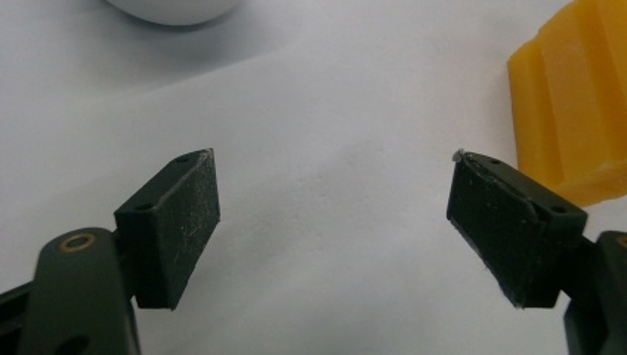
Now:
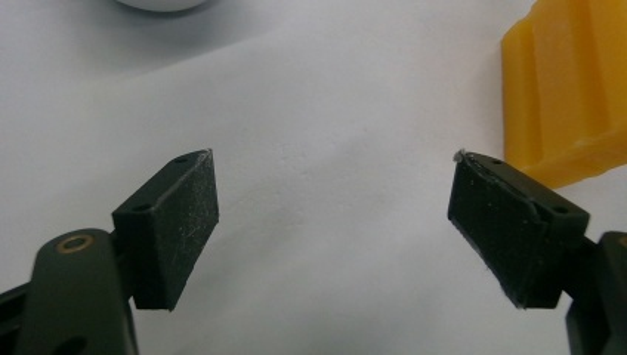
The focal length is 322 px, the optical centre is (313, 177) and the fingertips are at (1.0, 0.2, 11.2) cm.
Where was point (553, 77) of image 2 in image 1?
[569, 100]
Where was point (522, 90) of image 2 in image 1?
[535, 112]
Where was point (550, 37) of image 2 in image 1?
[563, 60]
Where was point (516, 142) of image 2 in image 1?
[533, 163]
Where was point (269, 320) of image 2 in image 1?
out of view
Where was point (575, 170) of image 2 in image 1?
[596, 193]
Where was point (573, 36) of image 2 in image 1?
[588, 59]
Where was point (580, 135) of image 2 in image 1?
[604, 159]
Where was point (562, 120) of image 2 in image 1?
[583, 142]
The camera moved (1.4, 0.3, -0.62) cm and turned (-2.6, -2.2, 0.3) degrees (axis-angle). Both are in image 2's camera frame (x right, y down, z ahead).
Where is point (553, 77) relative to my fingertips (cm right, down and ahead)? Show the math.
In image 1: (569, 100)
Lens distortion: small
Without the rotation = (569, 100) rotated by (2.6, 2.2, -0.3) degrees = (593, 80)
Disparity in x = 593 - 553 = 40 px
Pixels from centre = 593 - 313 = 280 px
Depth = (focal length * move right - pixels from centre * move ahead) / disparity = (322 * 1.4 - 280 * (-0.62)) / 40 = (450.8 - (-173.6)) / 40 = 624.4 / 40 = 15.6 cm
Right of the camera: about 11.8 cm
Down from the camera: about -4.9 cm
Offset = (right, down, depth) - fingertips = (11.8, -4.9, 15.6) - (1.0, 0.2, 11.2) = (10.8, -5.1, 4.4) cm
Between the fingers? no
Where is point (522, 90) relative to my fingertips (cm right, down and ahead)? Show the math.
In image 1: (535, 112)
Lens distortion: small
Without the rotation = (535, 112) rotated by (2.6, 2.2, -0.3) degrees = (556, 93)
Disparity in x = 556 - 522 = 34 px
Pixels from centre = 556 - 313 = 243 px
Depth = (focal length * move right - pixels from centre * move ahead) / disparity = (322 * 1.4 - 243 * (-0.62)) / 34 = (450.8 - (-150.66)) / 34 = 601.46 / 34 = 17.7 cm
Right of the camera = (x - centre x) * depth / focal length = (522 - 313) * 17.7 / 322 = 11.5 cm
Down from the camera = (y - centre y) * depth / focal length = (90 - 177) * 17.7 / 322 = -4.8 cm
Offset = (right, down, depth) - fingertips = (11.5, -4.8, 17.7) - (1.0, 0.2, 11.2) = (10.5, -5.0, 6.5) cm
Between the fingers? no
